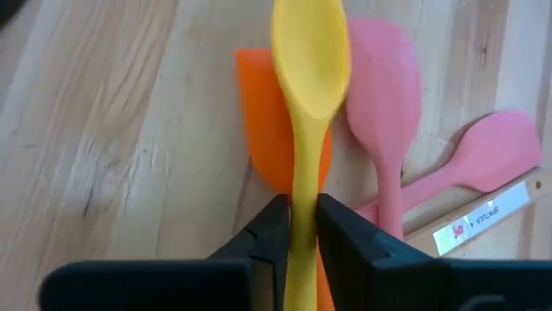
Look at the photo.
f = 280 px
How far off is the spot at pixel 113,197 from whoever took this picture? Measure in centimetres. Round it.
10 cm
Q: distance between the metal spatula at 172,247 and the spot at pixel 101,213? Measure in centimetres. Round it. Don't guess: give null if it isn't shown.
null
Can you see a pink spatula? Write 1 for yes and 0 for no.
1
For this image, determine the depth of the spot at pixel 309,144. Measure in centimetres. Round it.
10 cm
